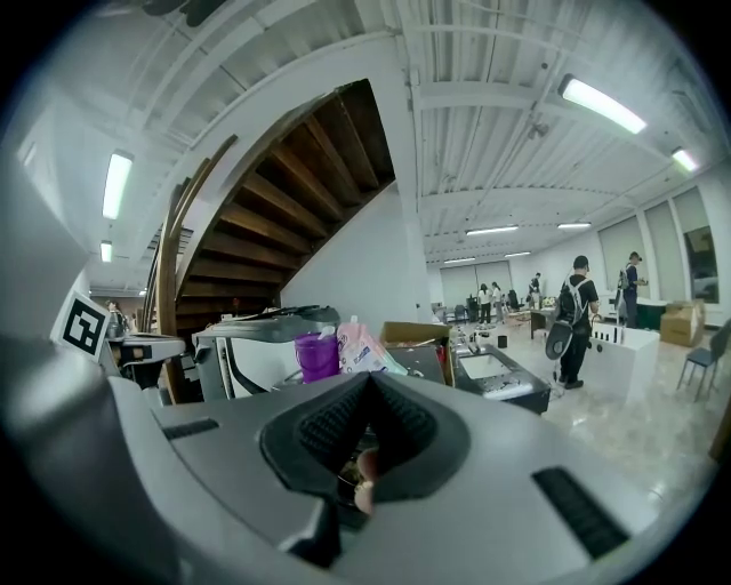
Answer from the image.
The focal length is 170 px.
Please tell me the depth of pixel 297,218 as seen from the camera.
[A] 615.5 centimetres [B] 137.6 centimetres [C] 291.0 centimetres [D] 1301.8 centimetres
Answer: [B]
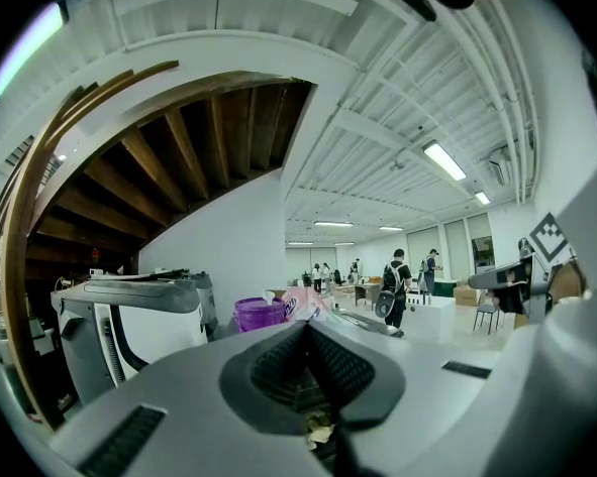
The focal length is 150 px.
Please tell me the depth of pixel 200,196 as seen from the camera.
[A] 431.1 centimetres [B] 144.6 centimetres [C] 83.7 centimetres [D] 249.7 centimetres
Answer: [B]
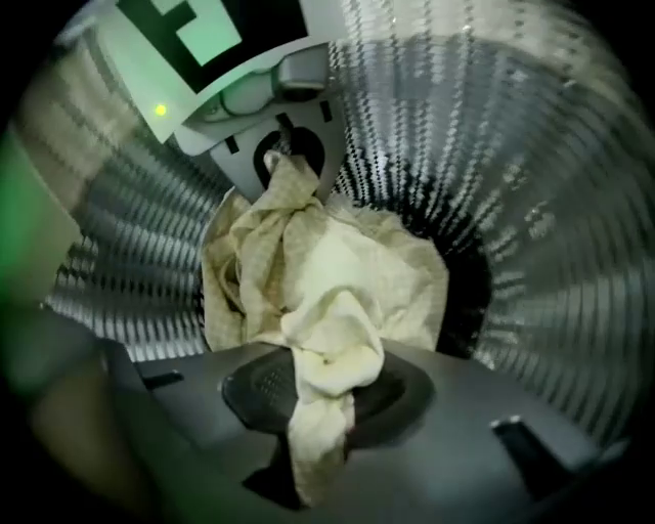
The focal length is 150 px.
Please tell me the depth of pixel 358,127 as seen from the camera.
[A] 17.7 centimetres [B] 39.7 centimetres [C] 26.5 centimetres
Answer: [A]
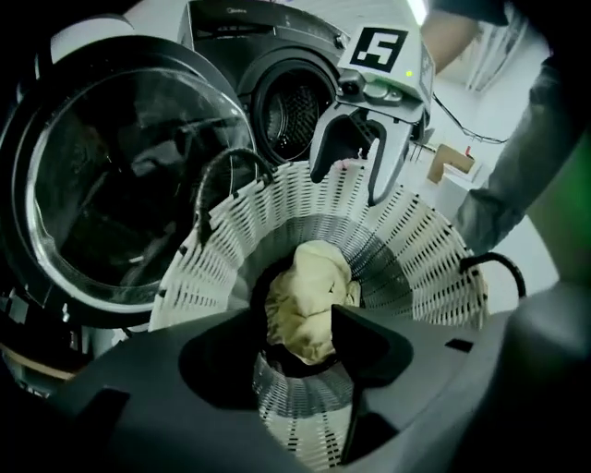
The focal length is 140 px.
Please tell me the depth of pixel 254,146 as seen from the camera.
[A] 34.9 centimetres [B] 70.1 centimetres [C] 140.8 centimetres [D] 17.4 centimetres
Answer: [D]
